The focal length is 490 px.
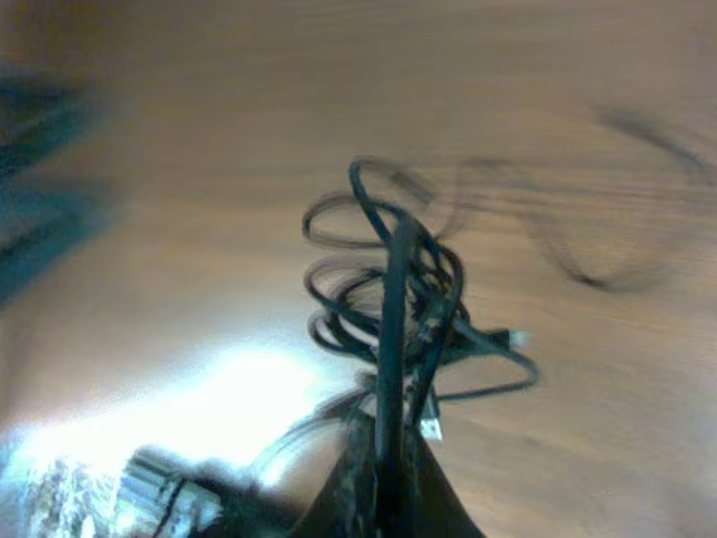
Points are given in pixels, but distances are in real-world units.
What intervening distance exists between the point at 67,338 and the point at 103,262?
14.2cm

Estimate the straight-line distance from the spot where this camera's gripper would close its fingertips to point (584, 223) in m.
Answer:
0.32

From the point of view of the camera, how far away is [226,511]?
52.9 centimetres

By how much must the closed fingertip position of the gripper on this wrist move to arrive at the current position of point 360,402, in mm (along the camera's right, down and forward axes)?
(-4, 93, 368)

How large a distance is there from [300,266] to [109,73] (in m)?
0.41

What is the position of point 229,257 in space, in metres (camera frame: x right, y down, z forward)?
(-0.142, -0.012, 0.551)

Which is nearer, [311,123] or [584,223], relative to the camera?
[584,223]

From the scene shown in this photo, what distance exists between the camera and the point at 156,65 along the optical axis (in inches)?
24.13

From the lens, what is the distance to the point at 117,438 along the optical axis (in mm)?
667

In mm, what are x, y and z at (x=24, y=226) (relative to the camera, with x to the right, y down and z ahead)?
(-101, -13, 154)

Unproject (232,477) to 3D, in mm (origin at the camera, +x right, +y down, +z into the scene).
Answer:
(-141, 235, 556)

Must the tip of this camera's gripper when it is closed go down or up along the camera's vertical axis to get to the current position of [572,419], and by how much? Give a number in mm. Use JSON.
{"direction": "down", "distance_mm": 81}

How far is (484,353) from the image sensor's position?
39.8 cm

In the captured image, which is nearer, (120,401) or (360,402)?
(360,402)

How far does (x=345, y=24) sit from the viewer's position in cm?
46.6

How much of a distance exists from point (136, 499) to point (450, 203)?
522 millimetres

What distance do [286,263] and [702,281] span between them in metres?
0.37

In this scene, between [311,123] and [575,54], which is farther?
[311,123]

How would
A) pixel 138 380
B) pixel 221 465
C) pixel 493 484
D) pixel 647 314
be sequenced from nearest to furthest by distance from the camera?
1. pixel 647 314
2. pixel 493 484
3. pixel 221 465
4. pixel 138 380

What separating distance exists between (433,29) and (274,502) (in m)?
0.50

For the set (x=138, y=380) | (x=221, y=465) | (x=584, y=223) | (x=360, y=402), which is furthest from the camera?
(x=138, y=380)

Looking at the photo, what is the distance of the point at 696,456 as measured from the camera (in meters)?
0.32

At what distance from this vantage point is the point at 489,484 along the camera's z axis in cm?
39.8

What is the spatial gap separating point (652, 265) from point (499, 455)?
7.57 inches

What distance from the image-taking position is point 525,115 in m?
0.38

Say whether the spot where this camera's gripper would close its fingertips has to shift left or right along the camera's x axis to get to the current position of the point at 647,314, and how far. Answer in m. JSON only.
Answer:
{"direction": "right", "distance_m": 0.201}

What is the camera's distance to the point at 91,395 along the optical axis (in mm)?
696
